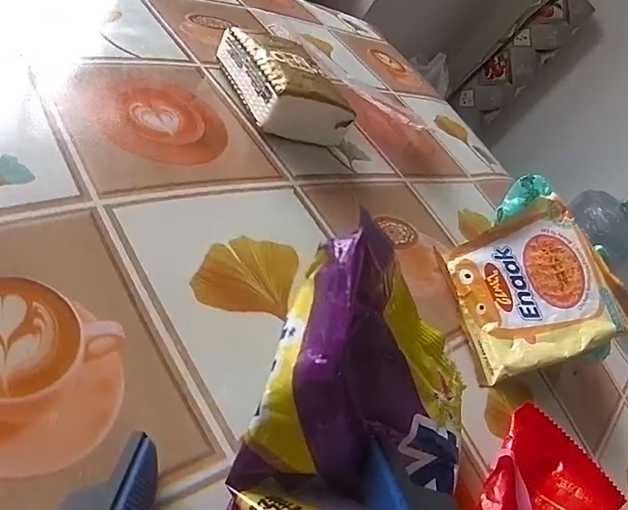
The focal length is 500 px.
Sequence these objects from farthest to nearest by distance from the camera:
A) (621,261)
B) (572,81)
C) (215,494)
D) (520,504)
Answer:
(572,81), (621,261), (520,504), (215,494)

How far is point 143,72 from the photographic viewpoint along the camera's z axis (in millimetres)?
245

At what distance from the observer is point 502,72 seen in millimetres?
1506

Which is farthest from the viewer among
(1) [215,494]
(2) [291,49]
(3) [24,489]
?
(2) [291,49]

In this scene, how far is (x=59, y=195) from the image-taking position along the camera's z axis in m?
0.164

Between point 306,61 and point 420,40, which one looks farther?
point 420,40

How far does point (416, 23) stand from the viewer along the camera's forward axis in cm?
143.3

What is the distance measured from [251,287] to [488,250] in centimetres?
14.6

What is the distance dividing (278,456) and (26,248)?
0.103 m

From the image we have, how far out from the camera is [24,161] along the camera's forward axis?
6.51 inches

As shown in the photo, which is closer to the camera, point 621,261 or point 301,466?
point 301,466

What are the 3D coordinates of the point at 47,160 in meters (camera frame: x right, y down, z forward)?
(-0.101, -0.040, 0.172)

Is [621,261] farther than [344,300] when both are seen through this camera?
Yes

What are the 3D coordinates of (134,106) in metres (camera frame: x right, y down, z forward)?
(-0.082, -0.073, 0.220)

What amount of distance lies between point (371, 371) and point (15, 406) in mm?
93

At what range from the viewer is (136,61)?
0.814 ft

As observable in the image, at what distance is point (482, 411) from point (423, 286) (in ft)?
0.222

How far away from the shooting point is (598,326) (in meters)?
0.237

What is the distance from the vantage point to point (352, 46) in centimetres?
45.4

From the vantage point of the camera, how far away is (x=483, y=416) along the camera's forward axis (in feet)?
0.692

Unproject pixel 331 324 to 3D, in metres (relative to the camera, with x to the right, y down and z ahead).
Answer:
(0.004, 0.015, 0.111)

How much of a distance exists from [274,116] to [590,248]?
0.619 feet

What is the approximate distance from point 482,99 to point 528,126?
20.4 cm
